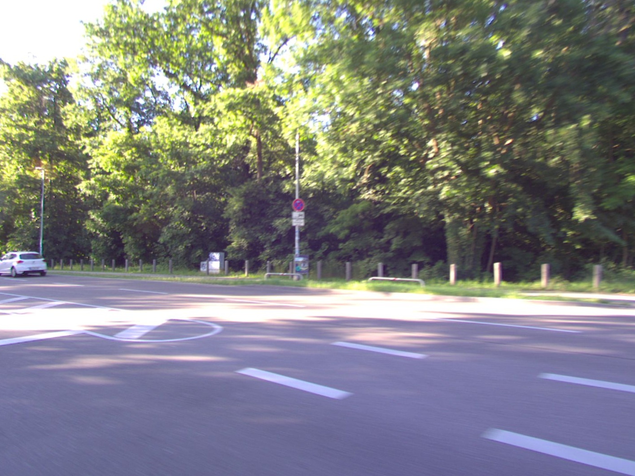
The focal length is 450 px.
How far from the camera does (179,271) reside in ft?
103

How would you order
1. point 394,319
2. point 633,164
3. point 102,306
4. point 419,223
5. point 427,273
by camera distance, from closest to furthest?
point 394,319
point 102,306
point 633,164
point 427,273
point 419,223

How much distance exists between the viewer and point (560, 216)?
20.3 metres

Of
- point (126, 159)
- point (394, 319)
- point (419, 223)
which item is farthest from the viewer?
point (126, 159)

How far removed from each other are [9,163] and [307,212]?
36067 millimetres

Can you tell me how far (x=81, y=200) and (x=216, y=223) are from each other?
20686mm

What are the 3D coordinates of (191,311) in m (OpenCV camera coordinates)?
(-3.07, 1.74, 10.72)

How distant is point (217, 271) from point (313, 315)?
1934 cm

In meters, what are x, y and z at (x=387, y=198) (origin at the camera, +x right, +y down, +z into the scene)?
(3.24, -1.79, 21.31)

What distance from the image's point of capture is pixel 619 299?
44.4 ft

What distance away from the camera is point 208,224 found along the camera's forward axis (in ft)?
99.0

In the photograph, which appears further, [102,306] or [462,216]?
[462,216]

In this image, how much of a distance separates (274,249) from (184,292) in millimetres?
10160

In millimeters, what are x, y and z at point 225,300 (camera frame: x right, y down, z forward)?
(-2716, 1803, 13021)

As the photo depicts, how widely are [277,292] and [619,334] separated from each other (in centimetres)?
984

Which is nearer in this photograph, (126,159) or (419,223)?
(419,223)

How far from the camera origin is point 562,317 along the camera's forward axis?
9438mm

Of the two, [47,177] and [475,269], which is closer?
[475,269]

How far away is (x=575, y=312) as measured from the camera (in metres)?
10.5

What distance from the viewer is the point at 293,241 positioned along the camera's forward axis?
25.2 meters

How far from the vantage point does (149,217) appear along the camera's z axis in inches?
1151

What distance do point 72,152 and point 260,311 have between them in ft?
143

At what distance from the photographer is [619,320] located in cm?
925
